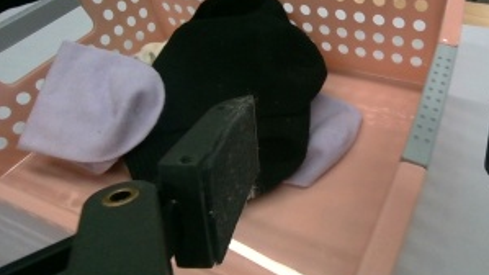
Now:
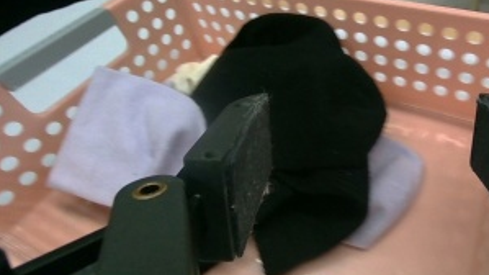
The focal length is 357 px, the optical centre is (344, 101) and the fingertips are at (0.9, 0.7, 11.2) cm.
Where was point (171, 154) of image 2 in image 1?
[131, 113]
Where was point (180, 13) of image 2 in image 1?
out of view
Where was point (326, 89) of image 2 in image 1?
[271, 51]
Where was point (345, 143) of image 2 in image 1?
[286, 95]
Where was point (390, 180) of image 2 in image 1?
[330, 129]
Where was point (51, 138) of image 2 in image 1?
[21, 106]
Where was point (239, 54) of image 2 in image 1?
[194, 26]
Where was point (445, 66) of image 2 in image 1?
[379, 31]
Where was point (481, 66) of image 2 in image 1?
[409, 29]
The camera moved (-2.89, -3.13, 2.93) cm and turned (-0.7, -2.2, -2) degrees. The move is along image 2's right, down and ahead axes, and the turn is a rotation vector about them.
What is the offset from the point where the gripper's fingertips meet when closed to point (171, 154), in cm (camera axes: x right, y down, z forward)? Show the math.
In image 1: (131, 113)
Lens distortion: small
Corrected for the turn = (131, 113) rotated by (0.7, 2.2, 2) degrees = (149, 101)
Shift in y = 101 - 154 = -53 px
Pixels from centre = 101 - 101 = 0 px
Depth = (focal length * move down - pixels from centre * move ahead) / shift = (357 * (-3.13) - 0 * 2.93) / (-53) = (-1117.41 - 0) / (-53) = -1117.41 / (-53) = 21.1 cm
Right of the camera = (x - centre x) * depth / focal length = (171 - 344) * 21.1 / 357 = -10.2 cm
Down from the camera = (y - centre y) * depth / focal length = (154 - 101) * 21.1 / 357 = 3.1 cm
Offset = (right, down, depth) - fingertips = (-10.2, 3.1, 21.1) - (0.9, 0.7, 11.2) = (-11.1, 2.4, 9.9) cm
Between the fingers? no
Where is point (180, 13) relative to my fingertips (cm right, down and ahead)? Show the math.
In image 1: out of view, so can't triangulate
Estimated depth ~ 30.2 cm
Right of the camera = (x - centre x) * depth / focal length = (180 - 344) * 30.2 / 357 = -13.9 cm
Down from the camera = (y - centre y) * depth / focal length = (13 - 101) * 30.2 / 357 = -7.4 cm
Offset = (right, down, depth) - fingertips = (-13.9, -7.4, 30.2) - (0.9, 0.7, 11.2) = (-14.8, -8.1, 19.0) cm
Between the fingers? no
